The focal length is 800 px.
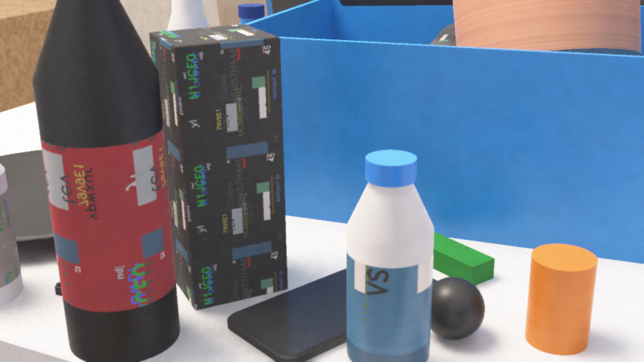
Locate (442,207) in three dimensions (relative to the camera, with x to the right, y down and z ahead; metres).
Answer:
(0.106, 0.024, 0.704)

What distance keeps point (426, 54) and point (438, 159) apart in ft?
0.298

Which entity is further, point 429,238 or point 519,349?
point 519,349

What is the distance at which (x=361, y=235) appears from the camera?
464mm

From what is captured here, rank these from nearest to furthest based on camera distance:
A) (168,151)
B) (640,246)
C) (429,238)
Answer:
(429,238), (168,151), (640,246)

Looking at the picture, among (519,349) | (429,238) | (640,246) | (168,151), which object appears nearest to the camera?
(429,238)

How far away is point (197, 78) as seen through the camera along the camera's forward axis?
21.19 inches

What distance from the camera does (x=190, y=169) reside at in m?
0.556

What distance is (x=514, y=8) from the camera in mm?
680

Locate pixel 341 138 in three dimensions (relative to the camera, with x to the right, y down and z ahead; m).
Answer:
(0.018, -0.038, 0.718)

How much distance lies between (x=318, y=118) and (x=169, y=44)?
0.211m

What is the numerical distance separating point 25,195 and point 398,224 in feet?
1.631

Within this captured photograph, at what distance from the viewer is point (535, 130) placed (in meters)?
0.652

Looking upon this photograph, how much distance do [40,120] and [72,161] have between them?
0.033m

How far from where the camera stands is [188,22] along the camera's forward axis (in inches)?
31.68

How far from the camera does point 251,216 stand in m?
0.589

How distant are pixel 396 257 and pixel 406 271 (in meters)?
0.012

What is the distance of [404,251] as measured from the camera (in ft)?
1.503

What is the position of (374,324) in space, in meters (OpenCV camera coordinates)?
(0.031, 0.086, 0.476)

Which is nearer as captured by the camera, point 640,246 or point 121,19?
point 121,19

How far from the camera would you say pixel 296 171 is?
0.745 meters

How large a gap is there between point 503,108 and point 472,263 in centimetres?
13.2
